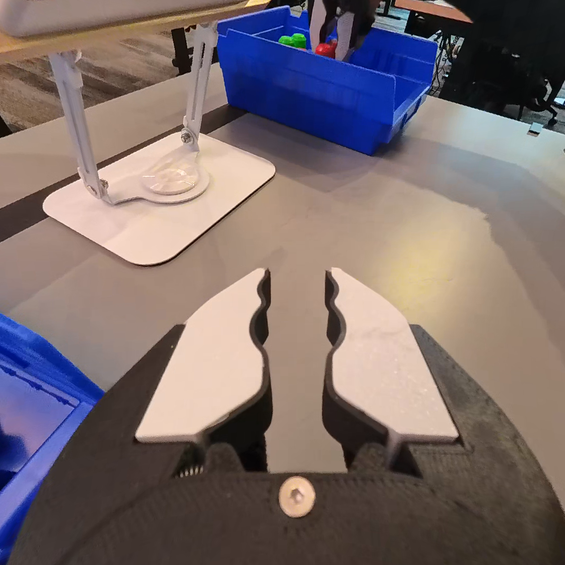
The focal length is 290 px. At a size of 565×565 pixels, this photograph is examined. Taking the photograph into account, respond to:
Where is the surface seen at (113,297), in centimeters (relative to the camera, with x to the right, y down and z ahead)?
(-14.4, 1.4, 25.5)

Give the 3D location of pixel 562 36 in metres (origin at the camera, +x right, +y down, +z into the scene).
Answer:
(0.322, -0.282, 0.328)

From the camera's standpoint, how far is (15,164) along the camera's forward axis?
0.369 metres

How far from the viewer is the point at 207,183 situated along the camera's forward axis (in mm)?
351

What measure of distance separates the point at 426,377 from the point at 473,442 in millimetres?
18

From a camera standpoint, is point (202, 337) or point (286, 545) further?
point (202, 337)

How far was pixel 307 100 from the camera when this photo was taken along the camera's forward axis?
424mm

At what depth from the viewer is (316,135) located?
1.501 ft

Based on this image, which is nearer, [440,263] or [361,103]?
[440,263]

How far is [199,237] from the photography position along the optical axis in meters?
0.307

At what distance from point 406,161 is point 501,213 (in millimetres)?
151

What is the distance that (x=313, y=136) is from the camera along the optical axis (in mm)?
461

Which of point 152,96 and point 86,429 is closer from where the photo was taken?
point 86,429

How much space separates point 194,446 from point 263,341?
49mm

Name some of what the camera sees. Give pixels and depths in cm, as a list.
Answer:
- grey bench [439, 231]: 33.3 cm

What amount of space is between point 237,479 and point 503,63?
232.0 centimetres

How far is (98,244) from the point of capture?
29.3cm

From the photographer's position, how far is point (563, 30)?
12.77 inches
